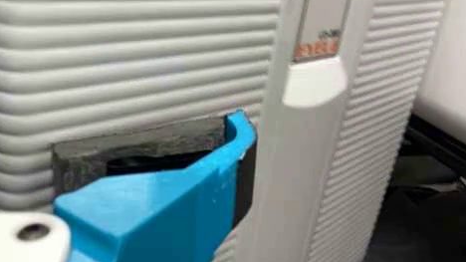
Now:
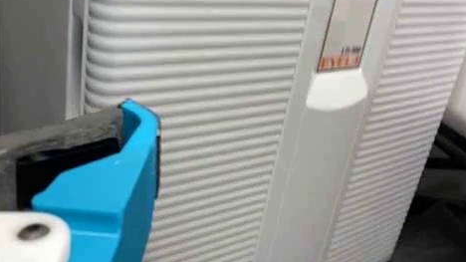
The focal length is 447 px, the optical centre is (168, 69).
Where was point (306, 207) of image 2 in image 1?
[282, 224]
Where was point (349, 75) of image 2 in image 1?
[327, 64]
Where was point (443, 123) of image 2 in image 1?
[413, 111]
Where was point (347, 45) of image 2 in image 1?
[324, 28]
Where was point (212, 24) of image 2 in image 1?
[165, 3]
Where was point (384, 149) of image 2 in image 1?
[361, 146]
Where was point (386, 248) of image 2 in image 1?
[359, 253]
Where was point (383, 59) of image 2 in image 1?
[362, 42]
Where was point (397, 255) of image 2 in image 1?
[369, 258]
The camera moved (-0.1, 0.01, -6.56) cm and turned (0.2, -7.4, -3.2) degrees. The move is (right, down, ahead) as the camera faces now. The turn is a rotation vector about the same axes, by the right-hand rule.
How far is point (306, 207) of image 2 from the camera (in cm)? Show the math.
Match in image 1: (282, 224)
Lens distortion: small
Corrected for the turn = (282, 224) rotated by (-0.2, 7.4, 3.2) degrees = (337, 240)
Shift in y = 240 - 207 = 33 px
Pixels from centre = 240 - 69 = 171 px
Depth = (focal length * move down - pixels from centre * move ahead) / shift = (447 * 0.01 - 171 * (-6.56)) / 33 = (4.47 - (-1121.76)) / 33 = 1126.23 / 33 = 34.1 cm
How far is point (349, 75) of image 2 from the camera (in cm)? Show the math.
Match in image 1: (327, 64)
Lens distortion: small
Corrected for the turn = (327, 64) rotated by (-0.2, 7.4, 3.2) degrees = (396, 76)
Shift in x = 396 - 349 = 47 px
Pixels from centre = 396 - 168 = 228 px
Depth = (focal length * move right - pixels from centre * move ahead) / shift = (447 * (-0.1) - 228 * (-6.56)) / 47 = (-44.7 - (-1495.68)) / 47 = 1450.98 / 47 = 30.9 cm
